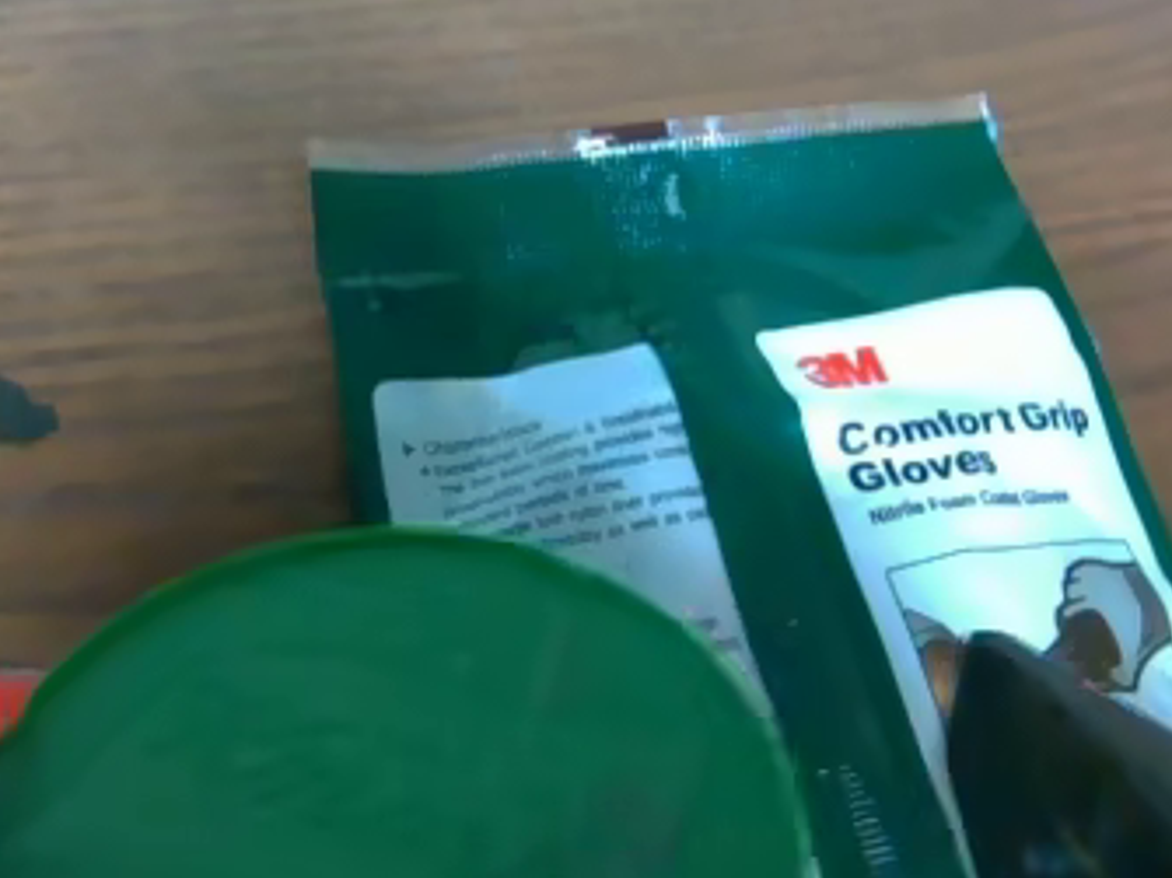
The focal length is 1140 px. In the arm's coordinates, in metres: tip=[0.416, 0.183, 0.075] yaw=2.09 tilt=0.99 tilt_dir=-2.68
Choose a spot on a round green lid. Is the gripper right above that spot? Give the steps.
Round green lid: pixel (393, 757)
Spot straight below the gripper: (445, 750)
Gap right in the picture ≈ -0.005 m
Gap up in the picture ≈ -0.005 m
Picture right, in the arm's axes = (cos(yaw), sin(yaw)) = (cos(2.09), sin(2.09)) = (-0.496, 0.868)
Picture up, in the arm's axes = (-sin(yaw), cos(yaw)) = (-0.868, -0.496)
Move = gap right × picture right + gap up × picture up = -0.005 × (-0.496, 0.868) + (-0.005) × (-0.868, -0.496) = (0.007, -0.002) m
New position = tip + move = (0.416, 0.183) + (0.007, -0.002) = (0.423, 0.181) m
Distance to move = √(0.007² + (-0.002)²) = 0.007 m
Lined up (within 0.02 m)? 0.007 < 0.02, so yes
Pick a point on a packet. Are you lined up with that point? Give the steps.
Packet: pixel (718, 369)
Spot straight below the gripper: (445, 750)
Gap right in the picture ≈ 0.051 m
Gap up in the picture ≈ 0.078 m
Picture right, in the arm's axes = (cos(yaw), sin(yaw)) = (cos(2.09), sin(2.09)) = (-0.496, 0.868)
Picture up, in the arm's axes = (-sin(yaw), cos(yaw)) = (-0.868, -0.496)
Move = gap right × picture right + gap up × picture up = 0.051 × (-0.496, 0.868) + 0.078 × (-0.868, -0.496) = (-0.093, 0.006) m
New position = tip + move = (0.416, 0.183) + (-0.093, 0.006) = (0.323, 0.189) m
Distance to move = √((-0.093)² + 0.006²) = 0.093 m
Lined up (within 0.02 m)? 0.093 ≥ 0.02, so no
